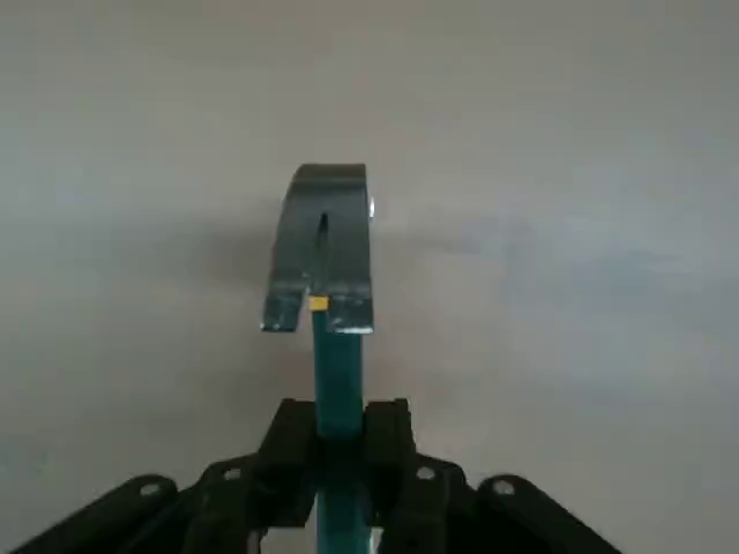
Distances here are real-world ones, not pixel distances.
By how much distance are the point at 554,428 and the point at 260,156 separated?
0.22 meters

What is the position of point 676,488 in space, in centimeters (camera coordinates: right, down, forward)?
(17.1, 11.7, 25.0)

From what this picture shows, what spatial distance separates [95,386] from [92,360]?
1.5 cm

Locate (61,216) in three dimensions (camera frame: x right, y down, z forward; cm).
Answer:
(-17.7, -3.7, 25.2)

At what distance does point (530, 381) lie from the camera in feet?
0.81

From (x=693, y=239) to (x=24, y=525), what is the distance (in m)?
0.42

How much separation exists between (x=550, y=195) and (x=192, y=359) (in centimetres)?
22.0

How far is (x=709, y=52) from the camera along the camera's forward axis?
0.23m

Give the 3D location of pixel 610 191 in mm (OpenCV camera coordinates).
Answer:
(128, -49, 239)

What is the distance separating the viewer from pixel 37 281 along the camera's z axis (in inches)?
10.06

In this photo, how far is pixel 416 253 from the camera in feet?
0.81

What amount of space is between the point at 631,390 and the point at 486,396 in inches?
3.15

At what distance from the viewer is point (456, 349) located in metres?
0.25

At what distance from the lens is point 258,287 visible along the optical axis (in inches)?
9.86

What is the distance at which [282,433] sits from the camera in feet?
0.39

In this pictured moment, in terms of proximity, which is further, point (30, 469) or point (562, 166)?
point (30, 469)

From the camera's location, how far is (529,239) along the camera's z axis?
0.24 meters

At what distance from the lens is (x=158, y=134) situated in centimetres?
24.6

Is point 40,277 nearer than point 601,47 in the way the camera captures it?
No

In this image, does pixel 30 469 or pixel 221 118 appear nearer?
pixel 221 118

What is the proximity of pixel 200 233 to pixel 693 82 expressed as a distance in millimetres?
277
